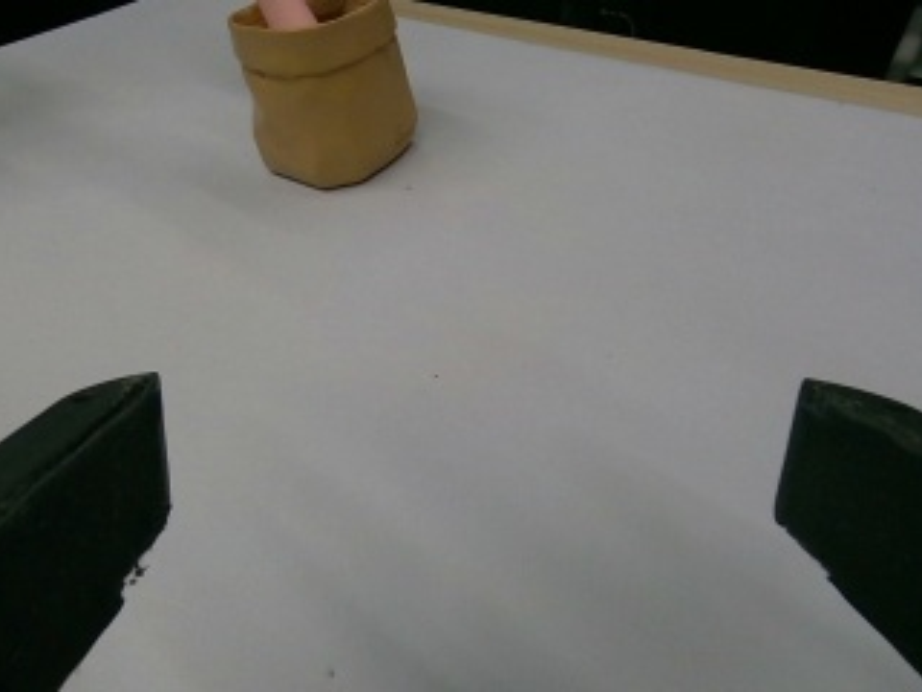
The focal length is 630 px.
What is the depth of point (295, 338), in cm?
23.8
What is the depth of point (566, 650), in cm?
15.0
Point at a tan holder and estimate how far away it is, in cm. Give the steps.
Location: (335, 111)
Edges: (253, 106), (405, 70)
Span in pixels = √((405 - 253)² + (106 - 70)²) = 156 px
Actual span ≈ 7.5 cm
Distance = focal length · actual span / span in pixels = 630 · 7.5 / 156 = 30.3 cm
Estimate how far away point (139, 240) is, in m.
0.297
